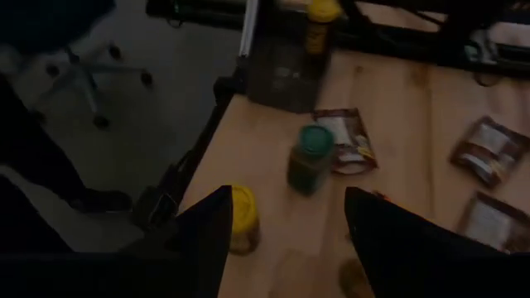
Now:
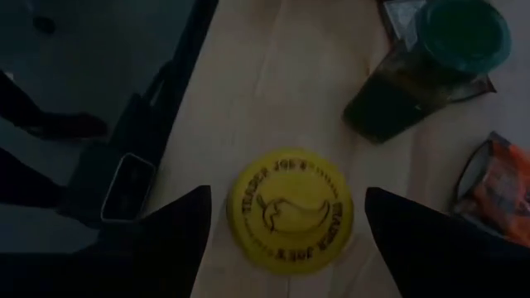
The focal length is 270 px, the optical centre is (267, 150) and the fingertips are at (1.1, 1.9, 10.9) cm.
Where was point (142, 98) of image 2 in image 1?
[174, 167]
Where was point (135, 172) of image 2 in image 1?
[167, 205]
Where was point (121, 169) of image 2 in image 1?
[161, 200]
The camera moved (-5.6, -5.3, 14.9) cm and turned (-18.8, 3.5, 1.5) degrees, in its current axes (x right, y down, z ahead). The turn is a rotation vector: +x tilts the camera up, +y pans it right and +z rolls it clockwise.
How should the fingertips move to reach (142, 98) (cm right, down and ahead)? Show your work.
Same point in image 1: (174, 167)
Lens distortion: small
Corrected for the turn = (174, 167) rotated by (18.8, -3.5, -1.5) degrees = (151, 79)
Parallax in y = 79 - 98 = -19 px
Pixels from centre = 79 - 150 = -71 px
Depth = (focal length × move down - pixels from centre × move ahead) / parallax = (270 × (-5.3) - (-71) × 14.9) / (-19) = (-1431 - (-1057.9)) / (-19) = -373.1 / (-19) = 19.6 cm
Right of the camera = (x - centre x) × depth / focal length = (142 - 267) × 19.6 / 270 = -9.1 cm
Down from the camera = (y - centre y) × depth / focal length = (98 - 150) × 19.6 / 270 = -3.8 cm
From the fingertips = (right, down, depth) - fingertips = (-9.1, -3.8, 19.6) - (1.1, 1.9, 10.9) = (-10.2, -5.7, 8.7) cm
Would closing now pinch that exact spot? no
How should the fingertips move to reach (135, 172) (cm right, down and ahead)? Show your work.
Same point in image 1: (167, 205)
Lens distortion: small
Corrected for the turn = (167, 205) rotated by (18.8, -3.5, -1.5) degrees = (150, 119)
Parallax in y = 119 - 172 = -53 px
Pixels from centre = 119 - 150 = -31 px
Depth = (focal length × move down - pixels from centre × move ahead) / parallax = (270 × (-5.3) - (-31) × 14.9) / (-53) = (-1431 - (-461.9)) / (-53) = -969.1 / (-53) = 18.3 cm
Right of the camera = (x - centre x) × depth / focal length = (135 - 267) × 18.3 / 270 = -8.9 cm
Down from the camera = (y - centre y) × depth / focal length = (172 - 150) × 18.3 / 270 = 1.5 cm
From the fingertips = (right, down, depth) - fingertips = (-8.9, 1.5, 18.3) - (1.1, 1.9, 10.9) = (-10.0, -0.4, 7.4) cm
Would closing now pinch that exact spot? no
